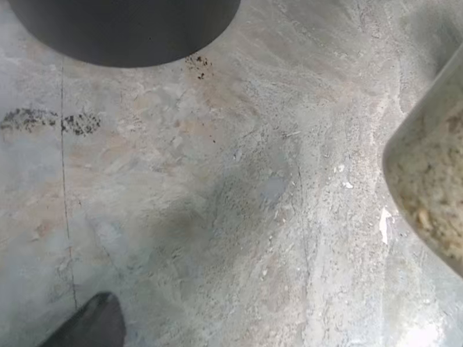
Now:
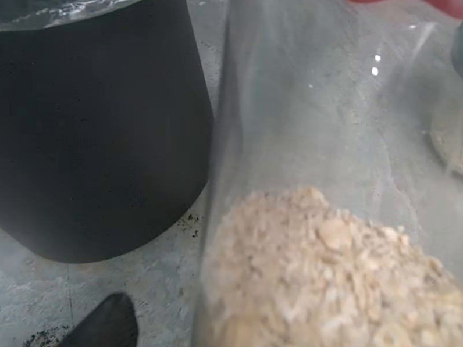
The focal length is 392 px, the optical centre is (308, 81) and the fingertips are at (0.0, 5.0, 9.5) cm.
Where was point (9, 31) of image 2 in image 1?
out of view
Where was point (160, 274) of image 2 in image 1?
[159, 99]
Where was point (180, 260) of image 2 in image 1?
[181, 94]
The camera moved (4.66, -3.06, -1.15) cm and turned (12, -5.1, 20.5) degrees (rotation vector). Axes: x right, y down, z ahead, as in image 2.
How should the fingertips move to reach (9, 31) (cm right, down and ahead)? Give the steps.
Match in image 1: out of view, so can't triangulate
Estimated depth ≈ 14.7 cm
Right of the camera = (x − centre x) × depth / focal length = (9 − 308) × 14.7 / 392 = -11.2 cm
Down from the camera = (y − centre y) × depth / focal length = (31 − 81) × 14.7 / 392 = -1.9 cm
Offset = (right, down, depth) − fingertips = (-11.2, -1.9, 14.7) − (0.0, 5.0, 9.5) = (-11.2, -6.9, 5.2) cm
Between the fingers? no
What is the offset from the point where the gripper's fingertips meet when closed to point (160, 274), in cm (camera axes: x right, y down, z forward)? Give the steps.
Match in image 1: (159, 99)
Lens distortion: small
Without the rotation = (159, 99) rotated by (-12, 5.1, -20.5) degrees = (222, 227)
Disparity in x = 222 − 160 = 62 px
Pixels from centre = 222 − 308 = -86 px
Depth = (focal length × move right − pixels from centre × move ahead) / disparity = (392 × 4.66 − (-86) × (-1.15)) / 62 = (1826.72 − 98.9) / 62 = 1727.82 / 62 = 27.9 cm
Right of the camera ≈ -10.5 cm
Down from the camera ≈ 12.8 cm
Offset = (right, down, depth) − fingertips = (-10.5, 12.8, 27.9) − (0.0, 5.0, 9.5) = (-10.5, 7.8, 18.4) cm
Between the fingers? no
